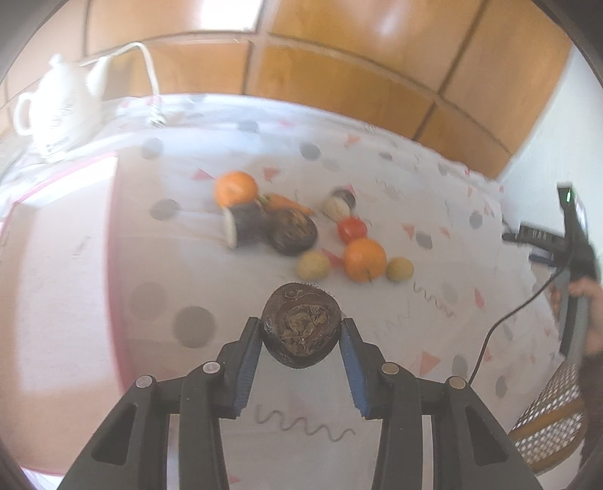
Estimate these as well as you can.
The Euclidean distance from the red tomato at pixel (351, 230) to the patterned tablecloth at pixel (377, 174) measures 175mm.
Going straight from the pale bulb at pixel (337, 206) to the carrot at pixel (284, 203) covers 57mm.
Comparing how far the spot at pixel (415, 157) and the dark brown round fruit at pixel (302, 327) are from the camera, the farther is the spot at pixel (415, 157).
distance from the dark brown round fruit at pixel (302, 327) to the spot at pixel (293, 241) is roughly 95mm
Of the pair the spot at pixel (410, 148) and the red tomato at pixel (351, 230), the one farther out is the spot at pixel (410, 148).
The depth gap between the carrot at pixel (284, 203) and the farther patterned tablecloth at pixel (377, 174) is 123mm.
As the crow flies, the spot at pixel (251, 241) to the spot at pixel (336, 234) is 94mm.
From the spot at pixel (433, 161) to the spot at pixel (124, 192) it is 599mm.
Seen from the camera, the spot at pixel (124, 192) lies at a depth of 190mm.
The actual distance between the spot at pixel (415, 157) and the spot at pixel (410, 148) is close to 115mm.
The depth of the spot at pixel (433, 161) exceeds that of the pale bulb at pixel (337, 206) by 220mm.
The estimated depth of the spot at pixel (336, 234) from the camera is 237mm.
